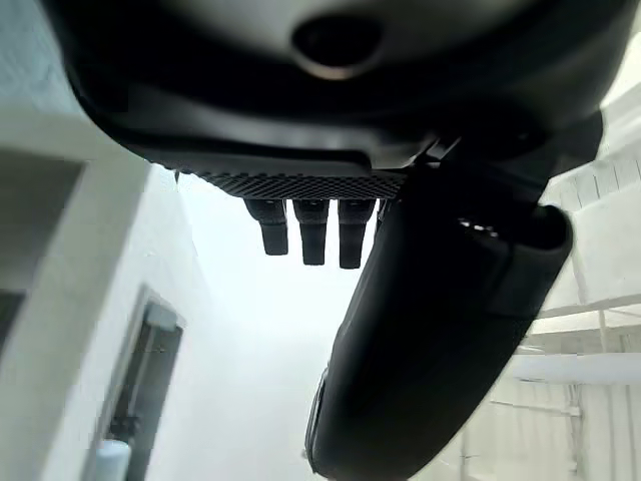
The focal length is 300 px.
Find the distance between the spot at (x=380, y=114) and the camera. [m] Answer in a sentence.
The depth of the spot at (x=380, y=114) is 0.051 m.
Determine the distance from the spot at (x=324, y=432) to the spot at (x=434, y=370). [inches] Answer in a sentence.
The real-world distance between the spot at (x=324, y=432) and the spot at (x=434, y=370) is approximately 1.6 in.
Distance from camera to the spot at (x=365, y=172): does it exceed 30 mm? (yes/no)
yes
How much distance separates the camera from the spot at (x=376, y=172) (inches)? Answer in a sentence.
Along the camera's viewing axis, the spot at (x=376, y=172) is 2.5 in out.
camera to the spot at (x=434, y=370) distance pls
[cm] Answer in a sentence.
In camera coordinates, the spot at (x=434, y=370) has a depth of 6.5 cm.
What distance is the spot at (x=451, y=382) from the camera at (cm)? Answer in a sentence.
In camera coordinates, the spot at (x=451, y=382) has a depth of 6.7 cm.
